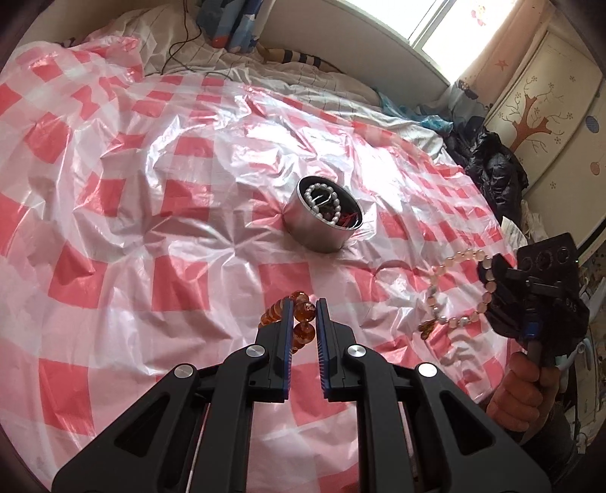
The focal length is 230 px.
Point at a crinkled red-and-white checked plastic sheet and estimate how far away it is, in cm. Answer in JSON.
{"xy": [181, 212], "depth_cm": 22.7}
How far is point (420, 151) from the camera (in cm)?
73.8
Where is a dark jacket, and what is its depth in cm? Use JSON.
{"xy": [492, 167], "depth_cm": 76.2}
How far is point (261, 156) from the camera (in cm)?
35.4
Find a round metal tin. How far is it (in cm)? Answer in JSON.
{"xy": [318, 236], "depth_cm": 28.0}
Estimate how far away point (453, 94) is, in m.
0.95
